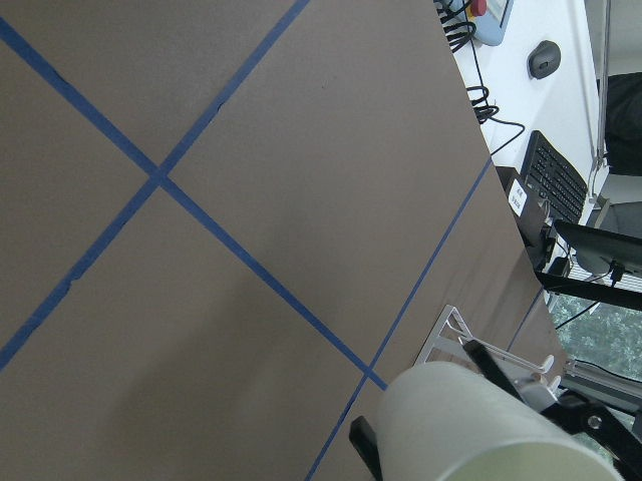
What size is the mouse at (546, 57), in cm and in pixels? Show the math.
True span ≈ 8.9 cm
Edges: (530, 74), (558, 46)
Span in the image = √((558 - 530)² + (74 - 46)²) = 40 px
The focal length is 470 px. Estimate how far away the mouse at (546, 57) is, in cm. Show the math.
Distance from the camera = focal length × true span / span in the image = 470 × 8.9 / 40 = 104.6 cm
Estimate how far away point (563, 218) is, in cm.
128.3
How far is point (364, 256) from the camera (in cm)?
57.8
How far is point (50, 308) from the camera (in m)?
0.338
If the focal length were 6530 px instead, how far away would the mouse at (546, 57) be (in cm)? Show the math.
Distance from the camera = focal length × true span / span in the image = 6530 × 8.9 / 40 = 1452.9 cm
